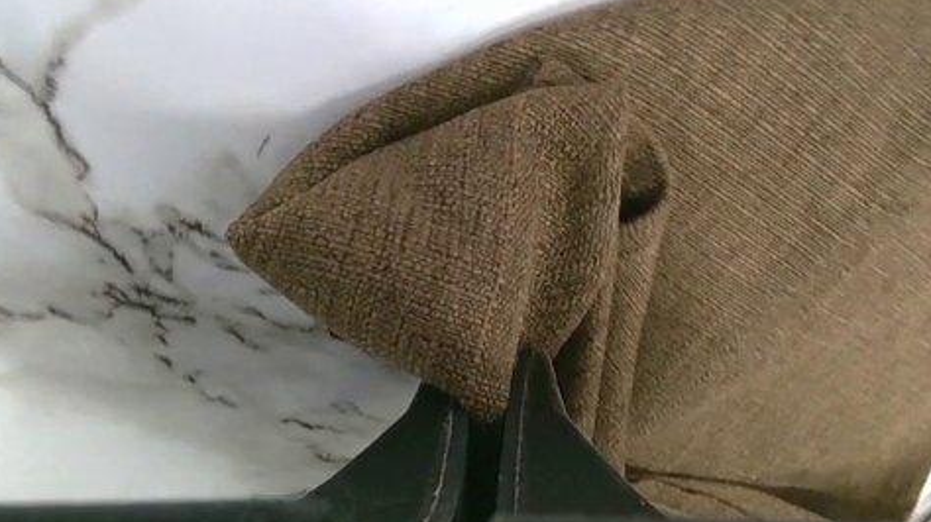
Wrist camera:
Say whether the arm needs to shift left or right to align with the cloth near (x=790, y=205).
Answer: That's right.
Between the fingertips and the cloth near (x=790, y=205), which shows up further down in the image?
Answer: The fingertips are further down in the image.
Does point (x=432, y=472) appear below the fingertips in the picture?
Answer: Yes.
